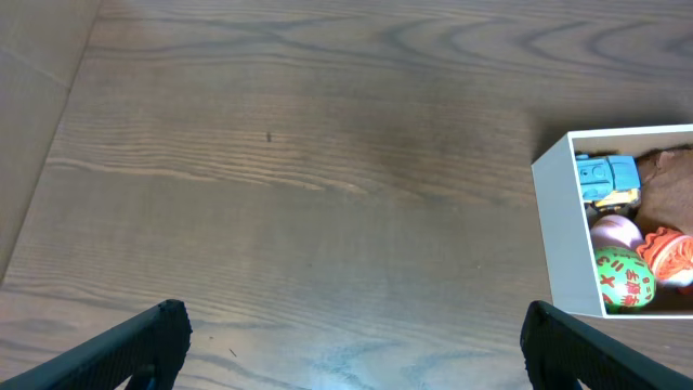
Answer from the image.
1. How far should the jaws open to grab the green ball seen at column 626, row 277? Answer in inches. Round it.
roughly 2 inches
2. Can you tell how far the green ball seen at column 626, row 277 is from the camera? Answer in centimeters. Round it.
33 centimeters or so.
